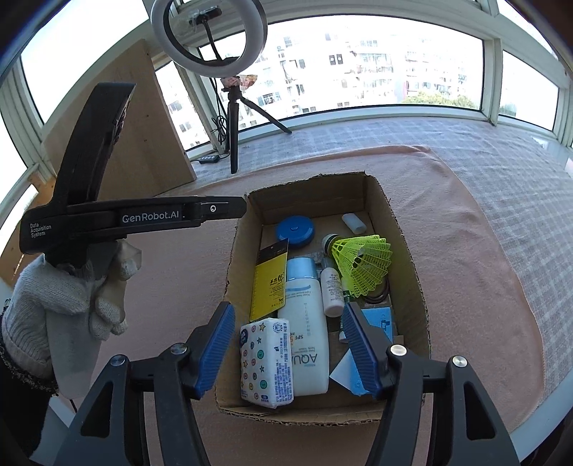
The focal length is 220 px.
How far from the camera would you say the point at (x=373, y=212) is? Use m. Estimated at 0.260 m.
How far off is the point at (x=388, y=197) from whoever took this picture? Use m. I'd estimate 0.302 m.
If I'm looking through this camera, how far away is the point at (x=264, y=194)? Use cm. Maybe 28.1 cm.
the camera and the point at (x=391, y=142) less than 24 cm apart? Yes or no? No
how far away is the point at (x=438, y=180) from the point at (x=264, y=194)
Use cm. Close to 29.0 cm.
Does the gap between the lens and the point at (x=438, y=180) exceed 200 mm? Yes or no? Yes
